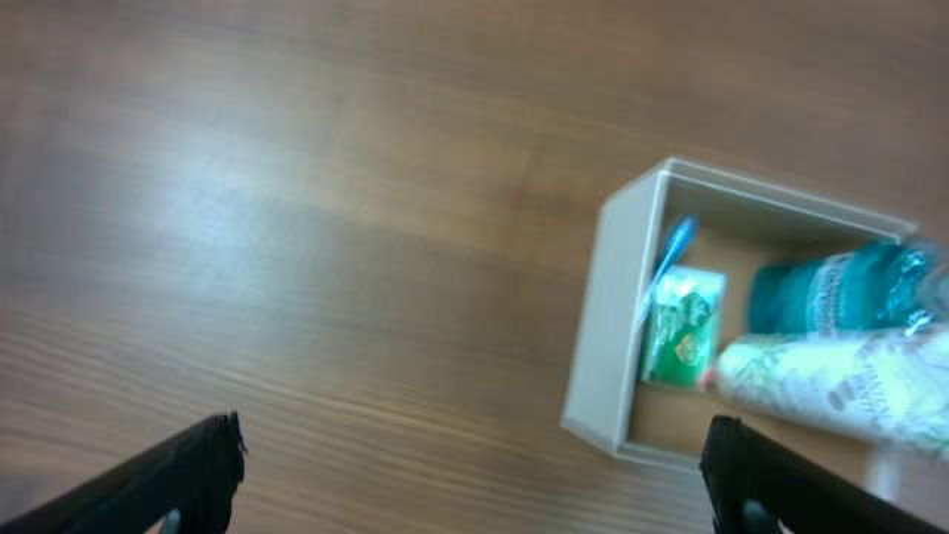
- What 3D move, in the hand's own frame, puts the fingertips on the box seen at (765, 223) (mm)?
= 226 right, 61 down and 281 forward
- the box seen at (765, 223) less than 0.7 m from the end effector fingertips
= yes
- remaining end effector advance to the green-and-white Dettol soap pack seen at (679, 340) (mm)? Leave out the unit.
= 249
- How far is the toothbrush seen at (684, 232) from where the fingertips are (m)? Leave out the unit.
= 0.365
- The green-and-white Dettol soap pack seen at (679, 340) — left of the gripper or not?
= no
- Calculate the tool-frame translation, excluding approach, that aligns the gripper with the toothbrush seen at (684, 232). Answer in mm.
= 177 right and 80 down
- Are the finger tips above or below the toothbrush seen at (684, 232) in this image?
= below
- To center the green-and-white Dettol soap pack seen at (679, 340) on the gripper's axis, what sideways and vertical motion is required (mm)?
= 163 right and 148 down
